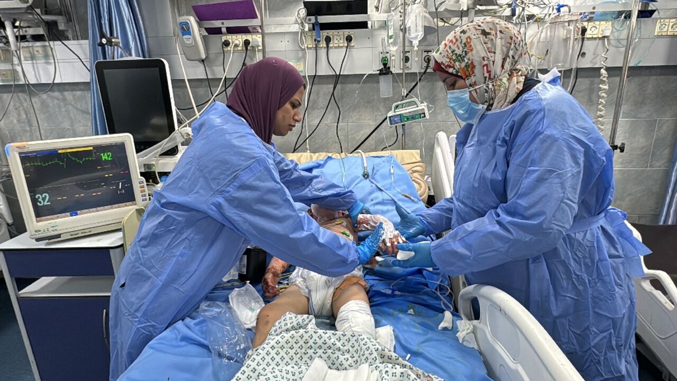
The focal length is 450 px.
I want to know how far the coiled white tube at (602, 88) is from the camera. 1.92m
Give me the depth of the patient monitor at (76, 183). 1.45m
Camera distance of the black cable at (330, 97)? 2.15m
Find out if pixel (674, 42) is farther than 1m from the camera Yes
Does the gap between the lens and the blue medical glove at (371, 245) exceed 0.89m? Yes
